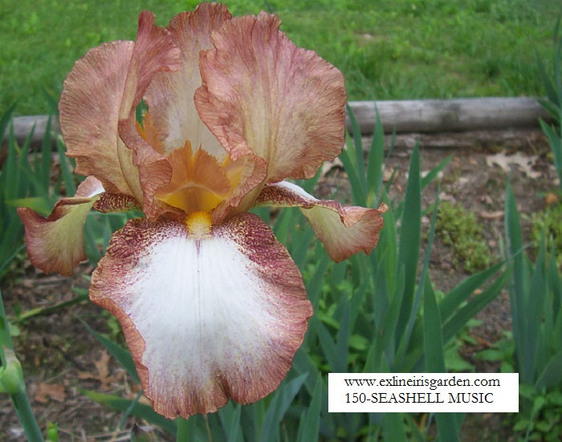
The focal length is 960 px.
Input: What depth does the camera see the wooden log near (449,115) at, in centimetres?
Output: Approximately 258.8 centimetres.
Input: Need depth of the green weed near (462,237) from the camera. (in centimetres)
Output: Approximately 218.8 centimetres.
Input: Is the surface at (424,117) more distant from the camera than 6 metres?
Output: Nope.
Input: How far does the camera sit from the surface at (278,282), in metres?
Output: Approximately 1.044 metres.
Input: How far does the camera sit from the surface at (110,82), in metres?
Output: Approximately 1.090 metres.
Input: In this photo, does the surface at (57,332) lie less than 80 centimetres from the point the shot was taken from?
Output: Nope.
